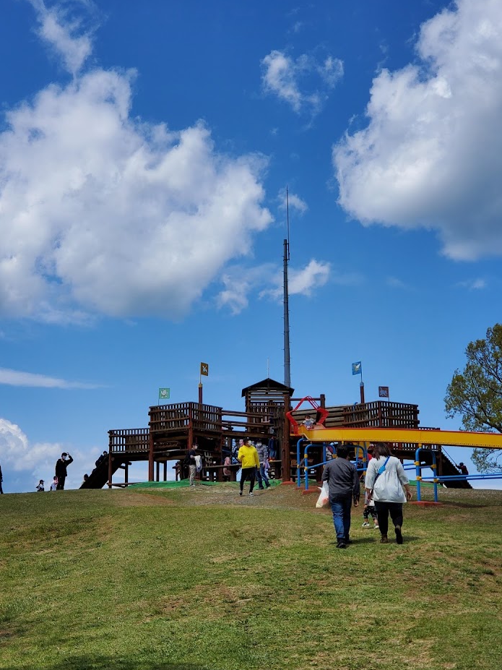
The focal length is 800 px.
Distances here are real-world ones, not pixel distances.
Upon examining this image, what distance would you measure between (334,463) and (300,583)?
9.99 feet

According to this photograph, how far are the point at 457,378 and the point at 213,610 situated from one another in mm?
36142

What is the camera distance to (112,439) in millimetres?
43935

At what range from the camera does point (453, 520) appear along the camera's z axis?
18.9m

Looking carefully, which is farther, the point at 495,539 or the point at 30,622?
the point at 495,539

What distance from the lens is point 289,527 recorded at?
16.7 metres

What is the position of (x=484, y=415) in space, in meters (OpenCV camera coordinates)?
(12.88, 4.48, 43.92)

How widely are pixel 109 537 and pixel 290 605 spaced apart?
7963 millimetres

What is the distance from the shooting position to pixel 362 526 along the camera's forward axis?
1697cm

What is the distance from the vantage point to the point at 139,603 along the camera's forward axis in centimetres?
1150

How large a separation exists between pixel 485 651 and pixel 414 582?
302cm

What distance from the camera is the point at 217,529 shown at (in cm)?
1681

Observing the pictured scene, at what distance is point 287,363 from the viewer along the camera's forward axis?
55279 mm

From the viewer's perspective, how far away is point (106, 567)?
14.4 m

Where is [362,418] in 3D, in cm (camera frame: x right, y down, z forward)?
(580, 432, 4120)

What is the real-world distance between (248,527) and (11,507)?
35.8 feet

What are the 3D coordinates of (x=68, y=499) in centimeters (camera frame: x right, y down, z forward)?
(-613, 553, 2667)

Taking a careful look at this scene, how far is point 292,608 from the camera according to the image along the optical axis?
10.4 m

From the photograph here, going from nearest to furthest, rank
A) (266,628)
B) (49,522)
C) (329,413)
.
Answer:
(266,628) < (49,522) < (329,413)

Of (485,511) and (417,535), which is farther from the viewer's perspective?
(485,511)

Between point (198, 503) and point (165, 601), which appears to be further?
point (198, 503)

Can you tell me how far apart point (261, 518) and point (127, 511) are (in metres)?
4.32

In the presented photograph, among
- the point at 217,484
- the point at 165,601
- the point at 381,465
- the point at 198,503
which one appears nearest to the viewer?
the point at 165,601
